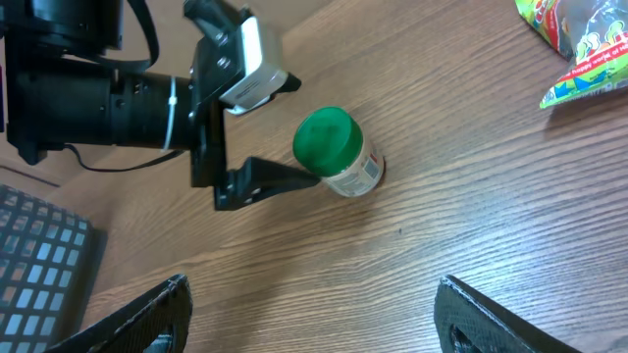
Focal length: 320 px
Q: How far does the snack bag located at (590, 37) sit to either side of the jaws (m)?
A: 0.201 right
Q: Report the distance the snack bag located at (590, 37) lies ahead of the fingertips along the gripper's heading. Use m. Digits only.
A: 0.180
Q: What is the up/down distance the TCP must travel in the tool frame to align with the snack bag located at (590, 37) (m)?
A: 0.067 up
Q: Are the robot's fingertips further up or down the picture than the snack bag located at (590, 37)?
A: down
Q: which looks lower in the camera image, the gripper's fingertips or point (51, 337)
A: point (51, 337)
